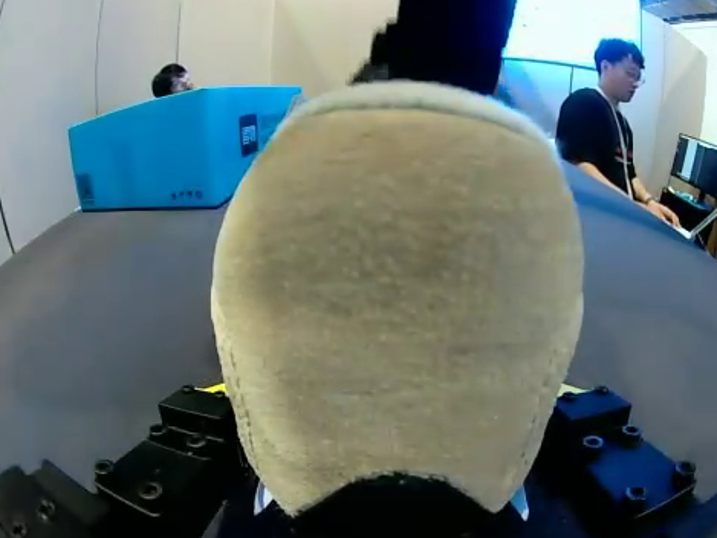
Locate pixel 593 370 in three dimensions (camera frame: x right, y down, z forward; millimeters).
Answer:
(124, 58, 134)

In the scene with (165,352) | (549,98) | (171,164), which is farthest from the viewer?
(549,98)

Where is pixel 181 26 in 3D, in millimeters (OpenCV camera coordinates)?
(-1421, -1761, 1643)

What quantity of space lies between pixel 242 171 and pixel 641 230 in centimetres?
54.3

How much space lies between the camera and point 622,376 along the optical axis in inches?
4.94

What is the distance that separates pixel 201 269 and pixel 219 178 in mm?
165

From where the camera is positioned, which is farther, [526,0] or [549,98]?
[549,98]

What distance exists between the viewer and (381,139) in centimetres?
4.4

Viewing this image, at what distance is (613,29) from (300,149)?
1917mm

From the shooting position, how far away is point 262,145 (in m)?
0.458

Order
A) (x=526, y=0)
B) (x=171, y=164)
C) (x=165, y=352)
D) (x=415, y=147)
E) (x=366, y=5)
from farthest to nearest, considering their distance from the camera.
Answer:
(x=366, y=5) → (x=526, y=0) → (x=171, y=164) → (x=165, y=352) → (x=415, y=147)

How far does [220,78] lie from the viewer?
209.1cm

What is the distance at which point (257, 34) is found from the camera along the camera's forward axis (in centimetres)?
207.2

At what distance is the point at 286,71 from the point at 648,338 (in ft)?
9.274

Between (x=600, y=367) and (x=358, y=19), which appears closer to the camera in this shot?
(x=600, y=367)

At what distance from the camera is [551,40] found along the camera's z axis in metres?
1.198

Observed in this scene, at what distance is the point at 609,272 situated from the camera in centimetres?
21.7

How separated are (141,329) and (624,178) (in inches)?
56.87

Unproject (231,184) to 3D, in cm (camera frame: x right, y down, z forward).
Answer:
(-16.5, -10.5, 38.2)

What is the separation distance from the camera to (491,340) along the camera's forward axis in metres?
0.048

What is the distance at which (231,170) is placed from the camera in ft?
1.229

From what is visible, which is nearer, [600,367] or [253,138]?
[600,367]

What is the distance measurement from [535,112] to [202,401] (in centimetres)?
230.1
